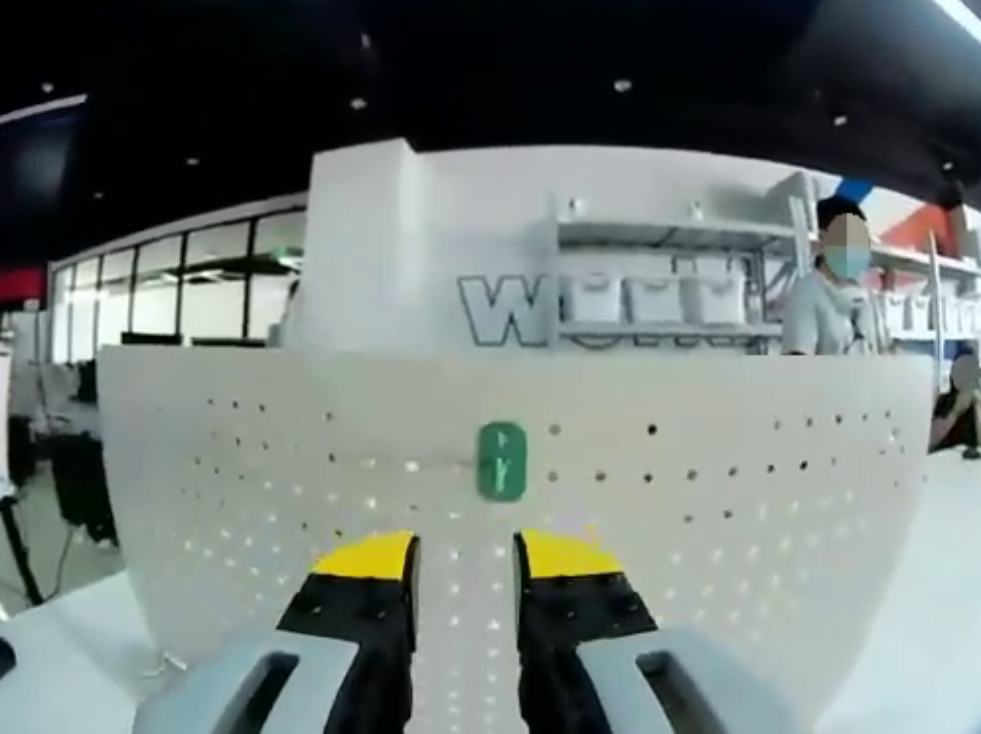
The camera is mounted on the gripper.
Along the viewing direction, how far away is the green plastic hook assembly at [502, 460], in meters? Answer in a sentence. Seen from the camera, the green plastic hook assembly at [502, 460] lies at a depth of 0.214 m.
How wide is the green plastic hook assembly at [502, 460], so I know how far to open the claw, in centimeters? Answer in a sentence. Width-wise, the green plastic hook assembly at [502, 460] comes in at 2.7 cm.
